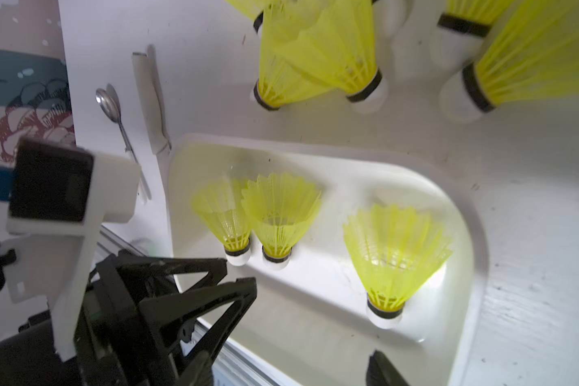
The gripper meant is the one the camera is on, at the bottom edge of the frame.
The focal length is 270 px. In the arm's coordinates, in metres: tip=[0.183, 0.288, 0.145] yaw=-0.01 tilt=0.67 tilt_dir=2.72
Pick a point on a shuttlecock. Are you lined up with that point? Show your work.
Shuttlecock: pixel (396, 240)
Spot straight below the gripper: (383, 262)
Gap right in the image ≈ 0.005 m
Gap up in the image ≈ 0.013 m
Image right, in the arm's axes = (cos(yaw), sin(yaw)) = (cos(-0.01), sin(-0.01)) = (1.000, -0.010)
Image up, in the arm's axes = (-sin(yaw), cos(yaw)) = (0.010, 1.000)
Move = gap right * image right + gap up * image up = 0.005 * (1.000, -0.010) + 0.013 * (0.010, 1.000) = (0.005, 0.013) m
New position = tip + move = (0.183, 0.288) + (0.005, 0.013) = (0.188, 0.301) m
Length of the move = sqrt(0.005^2 + 0.013^2) = 0.014 m
Lined up (within 0.02 m)? 0.014 < 0.02, so yes
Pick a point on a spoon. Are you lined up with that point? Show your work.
Spoon: pixel (111, 107)
Spot straight below the gripper: (383, 262)
Gap right in the image ≈ -0.399 m
Gap up in the image ≈ 0.121 m
Image right, in the arm's axes = (cos(yaw), sin(yaw)) = (cos(-0.01), sin(-0.01)) = (1.000, -0.010)
Image up, in the arm's axes = (-sin(yaw), cos(yaw)) = (0.010, 1.000)
Move = gap right * image right + gap up * image up = -0.399 * (1.000, -0.010) + 0.121 * (0.010, 1.000) = (-0.398, 0.125) m
New position = tip + move = (0.183, 0.288) + (-0.398, 0.125) = (-0.215, 0.413) m
Length of the move = sqrt((-0.398)^2 + 0.125^2) = 0.417 m
Lined up (within 0.02 m)? 0.417 >= 0.02, so no
